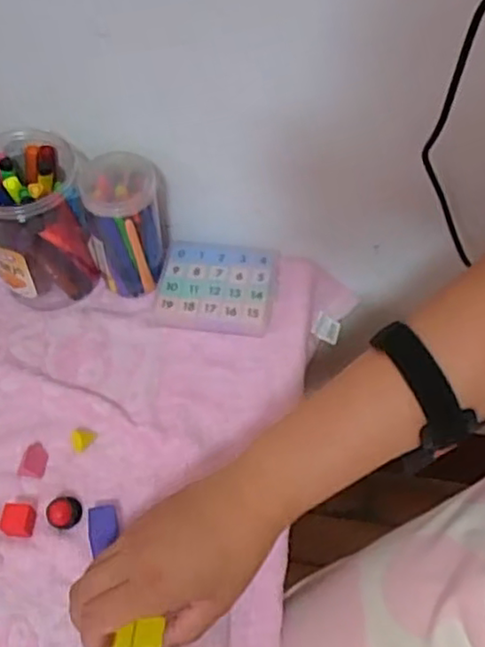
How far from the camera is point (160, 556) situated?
404 millimetres

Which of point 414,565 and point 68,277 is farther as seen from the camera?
point 68,277

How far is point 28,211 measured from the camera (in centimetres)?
53.9

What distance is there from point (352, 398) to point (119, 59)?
0.339 meters

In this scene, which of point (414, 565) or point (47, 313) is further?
point (47, 313)

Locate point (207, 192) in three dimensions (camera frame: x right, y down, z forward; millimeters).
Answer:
(-35, -128, 641)

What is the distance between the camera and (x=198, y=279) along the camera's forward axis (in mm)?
647

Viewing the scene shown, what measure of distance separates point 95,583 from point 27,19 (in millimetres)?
430

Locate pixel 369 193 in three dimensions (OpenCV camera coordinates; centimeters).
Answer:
(11.6, -12.1, 61.3)

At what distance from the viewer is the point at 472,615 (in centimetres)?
44.5

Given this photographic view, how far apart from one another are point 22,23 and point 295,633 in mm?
522

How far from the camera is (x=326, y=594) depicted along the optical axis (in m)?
0.519

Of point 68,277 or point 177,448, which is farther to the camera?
point 68,277

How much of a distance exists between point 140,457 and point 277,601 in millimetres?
157

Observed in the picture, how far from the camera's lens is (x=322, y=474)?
41.9cm

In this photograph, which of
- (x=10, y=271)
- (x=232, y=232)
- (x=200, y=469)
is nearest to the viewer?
(x=200, y=469)

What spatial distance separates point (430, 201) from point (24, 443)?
1.384 feet

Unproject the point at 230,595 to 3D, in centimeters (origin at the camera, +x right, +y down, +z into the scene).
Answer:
(-0.8, 16.9, 42.7)

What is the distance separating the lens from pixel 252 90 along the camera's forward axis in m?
0.540

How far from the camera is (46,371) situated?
61.8 cm

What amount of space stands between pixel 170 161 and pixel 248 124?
0.093 metres

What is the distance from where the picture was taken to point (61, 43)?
543 millimetres

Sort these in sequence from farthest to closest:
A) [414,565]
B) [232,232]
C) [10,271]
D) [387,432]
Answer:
[232,232]
[10,271]
[414,565]
[387,432]
